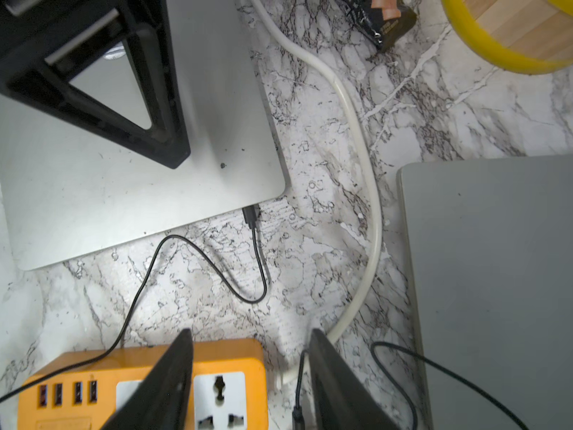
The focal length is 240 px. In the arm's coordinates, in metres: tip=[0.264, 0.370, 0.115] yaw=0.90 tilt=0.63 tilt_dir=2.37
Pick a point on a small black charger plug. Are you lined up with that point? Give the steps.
Small black charger plug: pixel (251, 216)
Spot straight below the gripper: (246, 300)
Offset right in the image ≈ 0.004 m
Offset up in the image ≈ 0.062 m
Image right, in the arm's axes = (cos(yaw), sin(yaw)) = (cos(0.90), sin(0.90)) = (0.622, 0.783)
Image up, in the arm's axes = (-sin(yaw), cos(yaw)) = (-0.783, 0.622)
Move = offset right × image right + offset up × image up = 0.004 × (0.622, 0.783) + 0.062 × (-0.783, 0.622) = (-0.046, 0.042) m
New position = tip + move = (0.264, 0.370) + (-0.046, 0.042) = (0.218, 0.412) m
Distance to move = √((-0.046)² + 0.042²) = 0.062 m
Lined up (within 0.02 m)? 0.062 ≥ 0.02, so no
